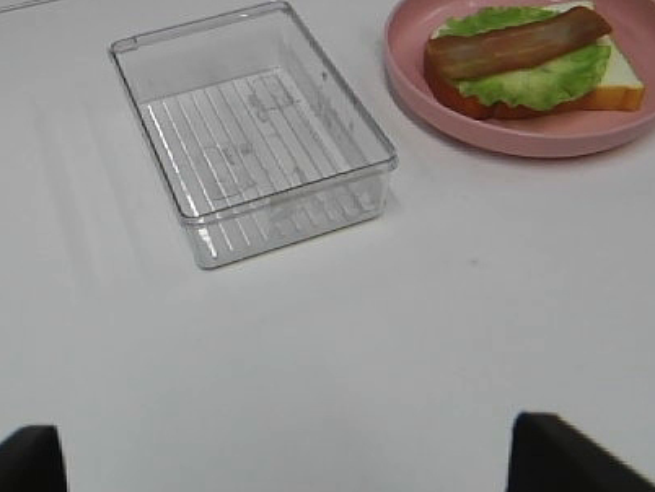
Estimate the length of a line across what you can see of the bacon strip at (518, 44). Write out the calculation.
Physical size ≈ 12.6 cm
Opposite edges: (428, 64), (608, 25)
Size in pixels = √((608 - 428)² + (64 - 25)²) = 184 px
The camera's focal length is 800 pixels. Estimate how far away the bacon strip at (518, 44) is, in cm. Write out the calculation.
Distance from the camera = focal length · physical size / size in pixels = 800 · 12.6 / 184 = 54.8 cm
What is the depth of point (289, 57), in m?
0.587
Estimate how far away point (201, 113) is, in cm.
57.5
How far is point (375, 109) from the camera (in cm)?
57.0
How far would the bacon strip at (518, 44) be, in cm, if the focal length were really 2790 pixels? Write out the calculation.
Distance from the camera = focal length · physical size / size in pixels = 2790 · 12.6 / 184 = 191.1 cm
